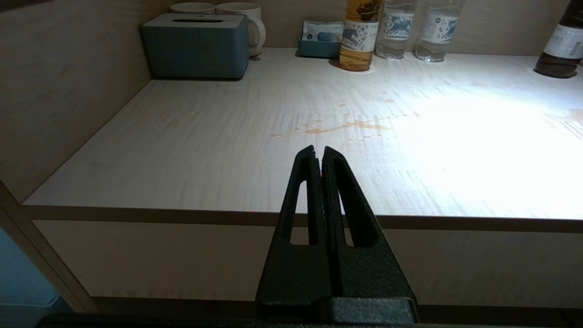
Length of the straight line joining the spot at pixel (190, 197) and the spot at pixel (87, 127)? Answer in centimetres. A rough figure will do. About 17 centimetres
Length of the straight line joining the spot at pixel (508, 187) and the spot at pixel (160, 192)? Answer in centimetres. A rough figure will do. About 35 centimetres
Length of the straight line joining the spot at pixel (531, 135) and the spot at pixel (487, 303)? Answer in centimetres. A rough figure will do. About 22 centimetres
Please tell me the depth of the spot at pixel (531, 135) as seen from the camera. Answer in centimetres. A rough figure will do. About 39 centimetres
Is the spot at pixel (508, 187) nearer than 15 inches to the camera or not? Yes
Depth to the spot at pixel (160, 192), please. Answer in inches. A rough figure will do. About 11 inches
